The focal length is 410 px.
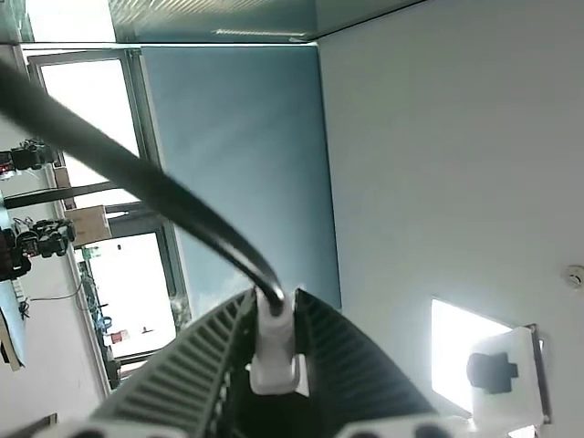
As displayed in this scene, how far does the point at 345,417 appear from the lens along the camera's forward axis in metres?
0.081

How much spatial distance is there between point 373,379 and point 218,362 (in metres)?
0.035

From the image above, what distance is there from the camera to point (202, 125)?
1384 millimetres

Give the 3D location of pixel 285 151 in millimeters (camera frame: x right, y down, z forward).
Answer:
(-21, -245, 1536)

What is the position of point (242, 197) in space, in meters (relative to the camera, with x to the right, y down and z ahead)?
(-0.176, -0.072, 1.492)

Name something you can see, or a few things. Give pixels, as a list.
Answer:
- black cord [136,174]
- small white plug [274,358]

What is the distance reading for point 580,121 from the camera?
830mm

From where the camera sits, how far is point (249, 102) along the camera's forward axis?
1442 mm

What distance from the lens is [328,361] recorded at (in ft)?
0.311

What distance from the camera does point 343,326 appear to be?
0.107 metres

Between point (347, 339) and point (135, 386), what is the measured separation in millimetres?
49

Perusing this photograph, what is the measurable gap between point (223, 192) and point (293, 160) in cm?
29.9

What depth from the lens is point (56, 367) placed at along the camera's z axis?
2.074 m

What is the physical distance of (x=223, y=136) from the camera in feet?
4.655
